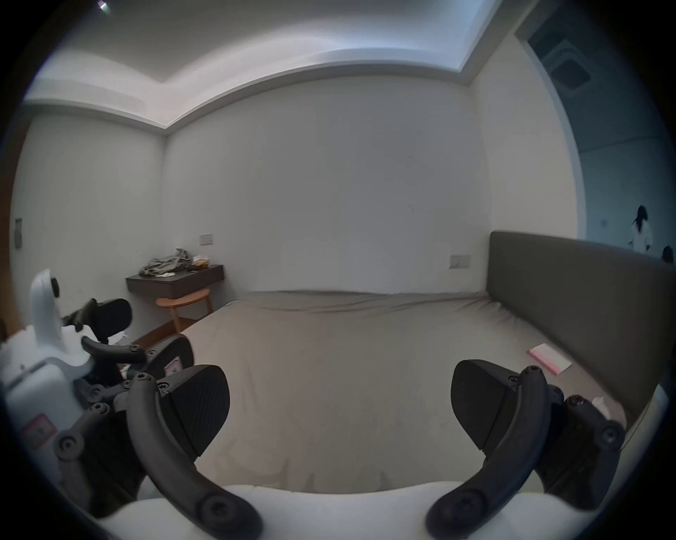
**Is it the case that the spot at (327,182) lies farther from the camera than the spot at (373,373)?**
yes

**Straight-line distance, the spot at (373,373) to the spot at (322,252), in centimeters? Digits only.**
102

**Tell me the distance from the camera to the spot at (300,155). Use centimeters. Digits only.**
137

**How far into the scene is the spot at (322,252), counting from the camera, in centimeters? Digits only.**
151

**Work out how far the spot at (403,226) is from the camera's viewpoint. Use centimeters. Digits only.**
138

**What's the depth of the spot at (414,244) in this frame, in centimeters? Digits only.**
140

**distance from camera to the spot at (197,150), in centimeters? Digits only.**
147

